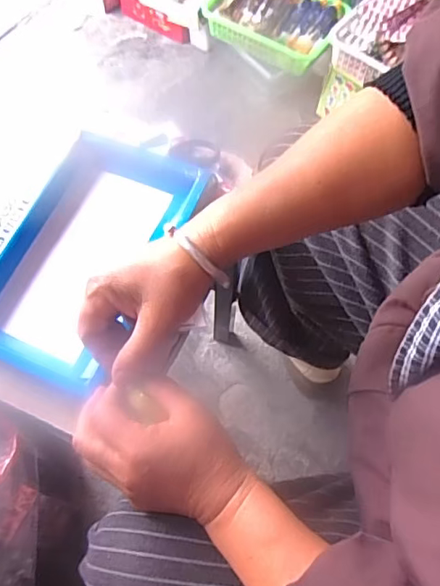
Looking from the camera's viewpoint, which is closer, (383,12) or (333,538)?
(333,538)

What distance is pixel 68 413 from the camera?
416 mm

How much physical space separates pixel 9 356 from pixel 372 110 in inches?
13.06

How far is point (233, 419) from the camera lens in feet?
2.781

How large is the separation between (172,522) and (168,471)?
5.6cm

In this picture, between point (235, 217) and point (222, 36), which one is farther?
point (222, 36)

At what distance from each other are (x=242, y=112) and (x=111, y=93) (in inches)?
11.76

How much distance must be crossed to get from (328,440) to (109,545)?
561 millimetres

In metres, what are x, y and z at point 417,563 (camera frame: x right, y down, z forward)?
(0.092, 0.127, 0.232)

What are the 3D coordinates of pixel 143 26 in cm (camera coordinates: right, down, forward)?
(-18.8, -64.1, 129.3)

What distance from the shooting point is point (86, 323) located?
0.351m

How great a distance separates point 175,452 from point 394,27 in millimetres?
964

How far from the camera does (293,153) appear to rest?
1.145 ft

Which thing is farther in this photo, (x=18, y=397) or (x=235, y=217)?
(x=18, y=397)

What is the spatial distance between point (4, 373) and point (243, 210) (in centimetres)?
25.0

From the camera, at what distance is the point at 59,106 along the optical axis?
1494mm

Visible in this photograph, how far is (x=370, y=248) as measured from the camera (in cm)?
50.4

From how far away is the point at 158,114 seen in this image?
3.899ft

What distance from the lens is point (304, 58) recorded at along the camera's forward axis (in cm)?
106.6

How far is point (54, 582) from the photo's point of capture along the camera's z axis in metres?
0.658

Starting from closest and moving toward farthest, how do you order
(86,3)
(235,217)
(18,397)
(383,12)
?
1. (235,217)
2. (18,397)
3. (383,12)
4. (86,3)

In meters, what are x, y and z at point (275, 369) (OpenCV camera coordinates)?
(0.098, 0.139, 0.907)

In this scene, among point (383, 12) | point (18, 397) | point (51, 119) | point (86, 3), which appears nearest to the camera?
point (18, 397)
